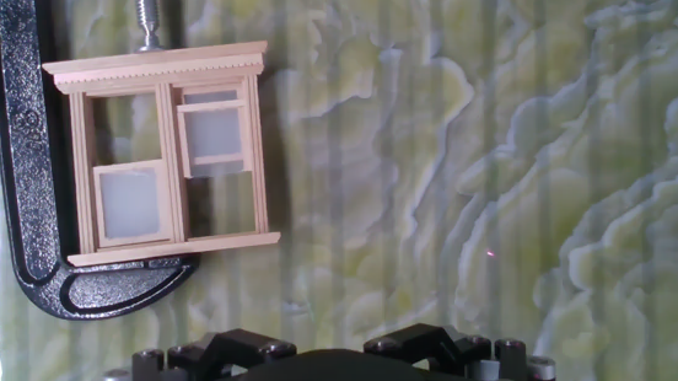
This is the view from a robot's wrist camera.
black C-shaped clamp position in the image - [28, 182]
